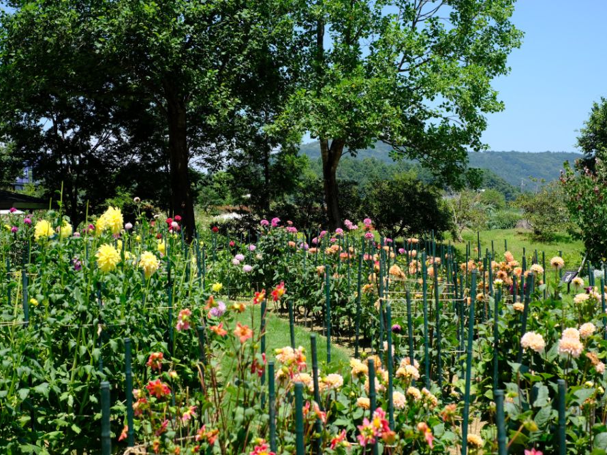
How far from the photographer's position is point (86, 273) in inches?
130

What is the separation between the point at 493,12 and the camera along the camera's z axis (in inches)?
630

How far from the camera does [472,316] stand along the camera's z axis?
3.23m

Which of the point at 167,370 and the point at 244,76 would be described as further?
the point at 244,76

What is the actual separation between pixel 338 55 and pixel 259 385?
1440 cm

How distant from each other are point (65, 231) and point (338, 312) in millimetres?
2972

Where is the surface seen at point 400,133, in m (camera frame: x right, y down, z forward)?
(2.47, -2.39, 15.00)

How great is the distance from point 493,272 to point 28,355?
411cm

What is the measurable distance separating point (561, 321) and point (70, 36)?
39.7 ft

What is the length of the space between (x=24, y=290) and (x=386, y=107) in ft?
38.4

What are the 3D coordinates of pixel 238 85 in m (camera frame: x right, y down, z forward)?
(-1.59, -3.48, 14.47)

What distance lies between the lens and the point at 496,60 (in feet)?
52.2

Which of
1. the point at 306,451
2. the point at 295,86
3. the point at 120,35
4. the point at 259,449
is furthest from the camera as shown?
the point at 295,86

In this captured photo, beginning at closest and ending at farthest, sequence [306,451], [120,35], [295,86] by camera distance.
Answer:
[306,451] < [120,35] < [295,86]

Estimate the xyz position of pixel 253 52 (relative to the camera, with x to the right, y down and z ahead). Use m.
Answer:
(-1.15, -4.07, 13.69)

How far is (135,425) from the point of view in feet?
8.75

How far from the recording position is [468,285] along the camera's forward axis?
5.46m

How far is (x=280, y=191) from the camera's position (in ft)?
59.3

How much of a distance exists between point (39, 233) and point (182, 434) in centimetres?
170

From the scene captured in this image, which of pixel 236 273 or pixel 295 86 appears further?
pixel 295 86

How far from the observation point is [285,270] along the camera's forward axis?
737 cm

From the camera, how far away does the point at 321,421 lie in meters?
2.24

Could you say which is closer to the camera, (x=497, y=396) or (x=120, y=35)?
(x=497, y=396)
